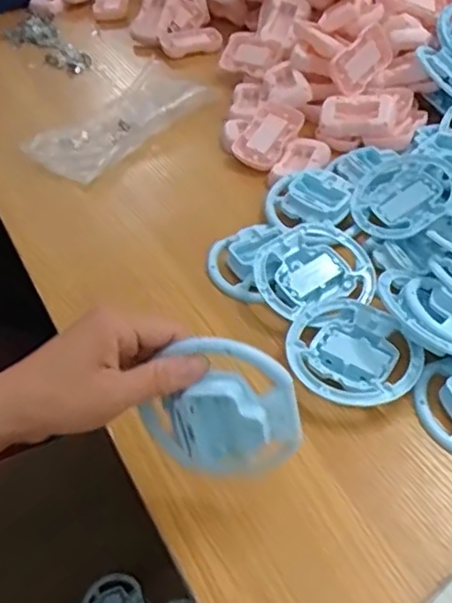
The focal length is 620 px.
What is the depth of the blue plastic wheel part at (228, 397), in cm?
37.0
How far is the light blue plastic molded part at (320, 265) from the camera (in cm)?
55.1
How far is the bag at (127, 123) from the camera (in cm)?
77.0
